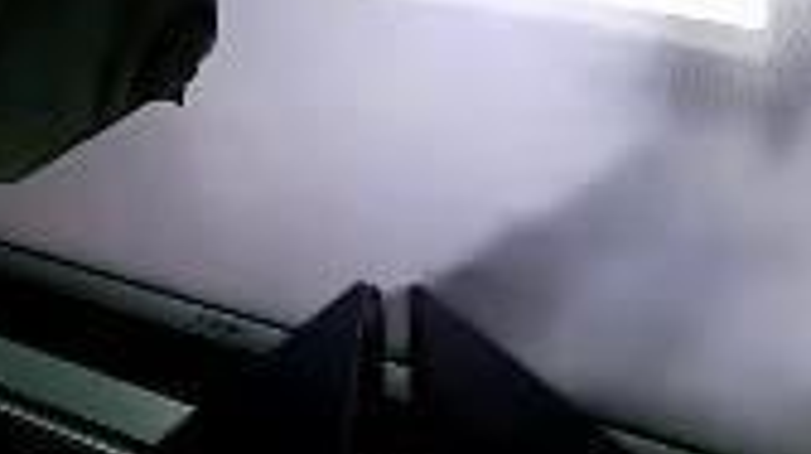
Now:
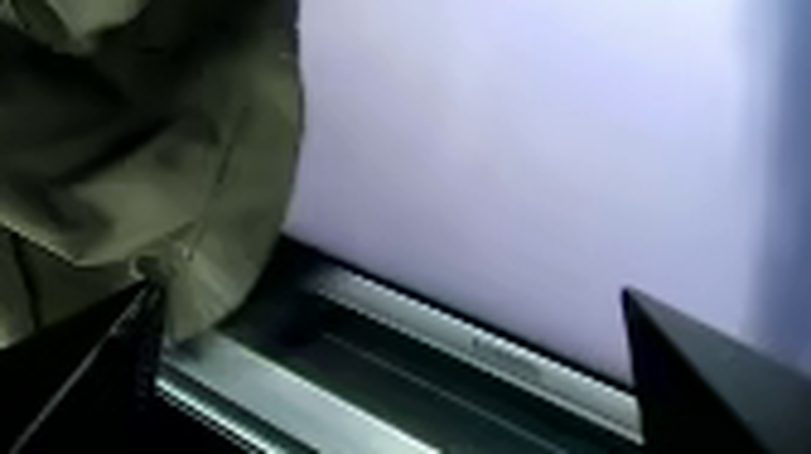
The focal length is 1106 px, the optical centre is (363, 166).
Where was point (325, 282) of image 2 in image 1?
[81, 284]
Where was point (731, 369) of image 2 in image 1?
on the gripper
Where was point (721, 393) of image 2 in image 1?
on the gripper
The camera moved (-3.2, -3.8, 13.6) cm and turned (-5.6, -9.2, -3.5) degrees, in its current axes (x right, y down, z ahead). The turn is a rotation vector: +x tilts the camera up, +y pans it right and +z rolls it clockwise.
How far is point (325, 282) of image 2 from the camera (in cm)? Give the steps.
In image 1: (81, 284)
Lens distortion: small
Corrected for the turn = (81, 284) rotated by (5.6, 9.2, 3.5) degrees = (262, 162)
Disparity in y = 162 − 282 = -120 px
Pixels from centre = 162 − 166 = -4 px
Depth = (focal length × move down − pixels from centre × move ahead) ÷ disparity = (1106 × (-3.8) − (-4) × 13.6) ÷ (-120) = (-4202.8 − (-54.4)) ÷ (-120) = -4148.4 ÷ (-120) = 34.6 cm
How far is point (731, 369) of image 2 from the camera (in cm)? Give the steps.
In image 1: it moves with the camera, so can't triangulate
Depth by eye ≈ 13.3 cm
